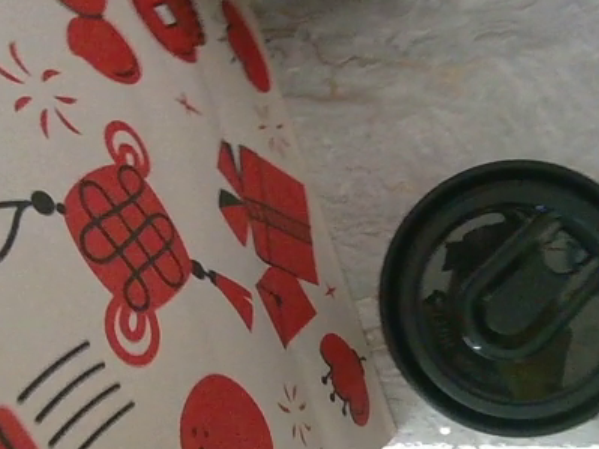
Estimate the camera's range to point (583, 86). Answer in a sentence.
Looking through the camera, point (583, 86) is about 21.3 cm away.
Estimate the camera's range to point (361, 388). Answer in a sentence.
Looking through the camera, point (361, 388) is about 23.2 cm away.
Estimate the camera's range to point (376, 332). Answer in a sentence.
Looking through the camera, point (376, 332) is about 24.7 cm away.
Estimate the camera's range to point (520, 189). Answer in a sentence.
Looking through the camera, point (520, 189) is about 17.4 cm away.
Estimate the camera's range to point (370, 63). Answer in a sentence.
Looking through the camera, point (370, 63) is about 25.2 cm away.
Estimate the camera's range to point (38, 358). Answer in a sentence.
Looking through the camera, point (38, 358) is about 12.5 cm away.
